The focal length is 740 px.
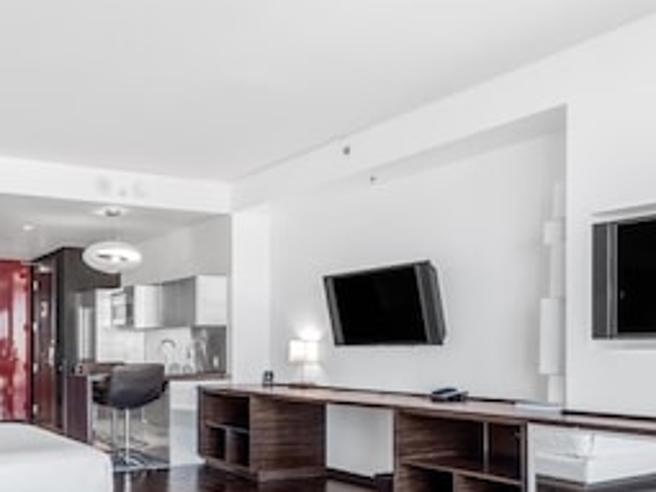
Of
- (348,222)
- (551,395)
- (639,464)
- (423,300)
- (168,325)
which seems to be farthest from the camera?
(168,325)

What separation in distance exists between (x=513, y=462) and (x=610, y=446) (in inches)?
33.6

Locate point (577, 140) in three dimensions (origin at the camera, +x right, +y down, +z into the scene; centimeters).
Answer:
(123, -50, 417)

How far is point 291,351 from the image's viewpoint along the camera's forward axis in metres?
6.23

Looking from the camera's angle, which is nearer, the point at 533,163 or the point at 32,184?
the point at 533,163

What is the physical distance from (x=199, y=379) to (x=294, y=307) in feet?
3.63

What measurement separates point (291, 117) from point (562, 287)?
6.67 ft

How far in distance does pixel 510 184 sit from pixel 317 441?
2.62 metres

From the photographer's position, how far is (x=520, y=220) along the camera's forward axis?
4905 millimetres

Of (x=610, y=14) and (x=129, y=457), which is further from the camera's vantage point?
(x=129, y=457)

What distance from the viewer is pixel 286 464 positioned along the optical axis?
597cm

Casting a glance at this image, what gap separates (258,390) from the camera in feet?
19.6

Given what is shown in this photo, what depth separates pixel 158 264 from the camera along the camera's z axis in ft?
27.2

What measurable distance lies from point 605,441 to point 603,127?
1561 mm

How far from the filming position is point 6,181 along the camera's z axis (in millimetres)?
5741

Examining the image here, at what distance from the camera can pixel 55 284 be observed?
9372 millimetres

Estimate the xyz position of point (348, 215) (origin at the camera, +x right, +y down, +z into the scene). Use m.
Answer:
(0.13, -0.22, 6.22)

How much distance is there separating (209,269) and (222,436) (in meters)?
1.70

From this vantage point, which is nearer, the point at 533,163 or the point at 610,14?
the point at 610,14

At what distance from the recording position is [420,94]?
484cm

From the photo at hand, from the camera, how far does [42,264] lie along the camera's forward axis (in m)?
10.0

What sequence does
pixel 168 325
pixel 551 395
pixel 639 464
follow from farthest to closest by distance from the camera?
pixel 168 325
pixel 551 395
pixel 639 464

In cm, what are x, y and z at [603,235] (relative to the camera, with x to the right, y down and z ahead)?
(134, -2, 403)
